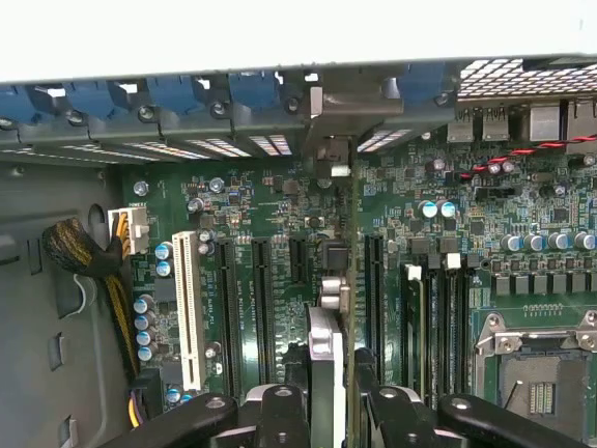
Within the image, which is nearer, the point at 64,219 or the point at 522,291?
the point at 64,219

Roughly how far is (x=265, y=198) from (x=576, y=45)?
16.9cm

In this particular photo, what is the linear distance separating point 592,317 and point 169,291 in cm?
23.9

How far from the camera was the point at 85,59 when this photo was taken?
0.238ft

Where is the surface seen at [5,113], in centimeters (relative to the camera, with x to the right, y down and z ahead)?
(-7.6, -2.9, 10.7)

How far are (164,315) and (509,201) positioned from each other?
203mm

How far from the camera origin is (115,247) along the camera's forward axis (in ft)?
0.61

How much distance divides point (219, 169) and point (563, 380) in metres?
0.23

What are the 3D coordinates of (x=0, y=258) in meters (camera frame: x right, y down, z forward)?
(-0.106, 0.012, 0.145)

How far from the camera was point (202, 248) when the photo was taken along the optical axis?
217 millimetres

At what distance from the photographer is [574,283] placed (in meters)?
0.22

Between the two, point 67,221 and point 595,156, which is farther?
point 595,156

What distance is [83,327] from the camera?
0.19 m

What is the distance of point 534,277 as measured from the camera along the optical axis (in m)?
0.22

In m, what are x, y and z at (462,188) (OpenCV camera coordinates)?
(0.090, -0.020, 0.222)

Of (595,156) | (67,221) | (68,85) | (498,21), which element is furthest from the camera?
(595,156)

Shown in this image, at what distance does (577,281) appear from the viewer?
0.720 feet

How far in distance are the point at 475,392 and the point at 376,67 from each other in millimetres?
206

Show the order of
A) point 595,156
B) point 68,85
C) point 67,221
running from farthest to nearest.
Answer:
point 595,156, point 67,221, point 68,85

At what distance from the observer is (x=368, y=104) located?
10.8 centimetres

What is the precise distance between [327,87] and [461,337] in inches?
7.03

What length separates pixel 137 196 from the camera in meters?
0.23

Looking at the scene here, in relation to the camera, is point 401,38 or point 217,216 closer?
point 401,38
